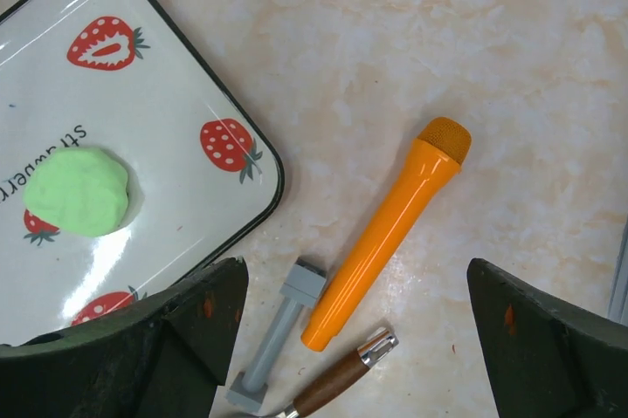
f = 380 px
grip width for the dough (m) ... 0.082
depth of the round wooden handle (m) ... 0.343
